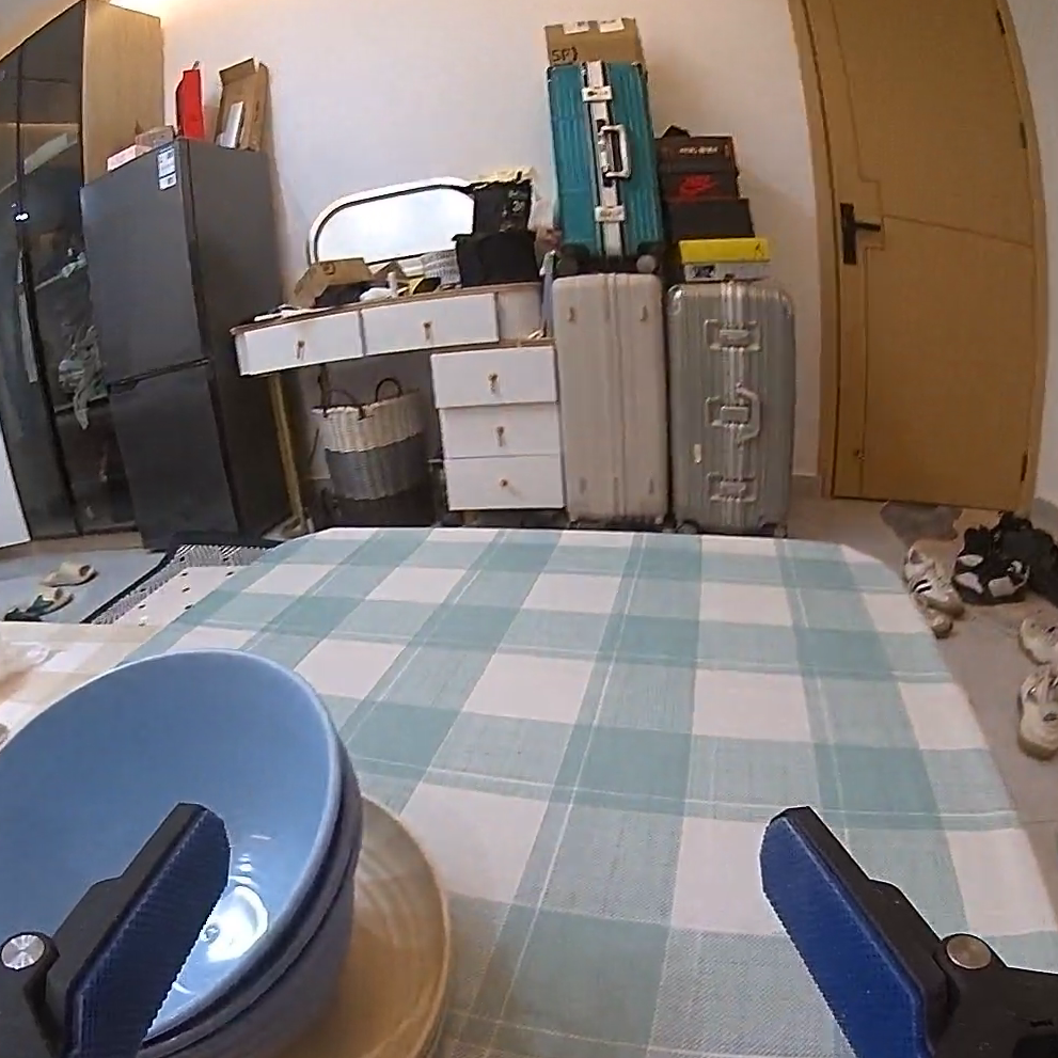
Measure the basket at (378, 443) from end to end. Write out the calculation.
Real size ≈ 34.2 cm
Opposite edges: (367, 403), (388, 496)
Size in pixels = √((388 − 367)² + (496 − 403)²) = 95 px
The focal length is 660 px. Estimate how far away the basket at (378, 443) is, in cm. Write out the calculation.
Depth = focal length × real size ÷ size in pixels = 660 × 34.2 ÷ 95 = 237.6 cm
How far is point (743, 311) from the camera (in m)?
1.84
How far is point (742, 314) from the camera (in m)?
1.85
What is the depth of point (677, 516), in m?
2.20
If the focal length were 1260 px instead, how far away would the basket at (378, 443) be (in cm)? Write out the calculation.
Depth = focal length × real size ÷ size in pixels = 1260 × 34.2 ÷ 95 = 453.6 cm
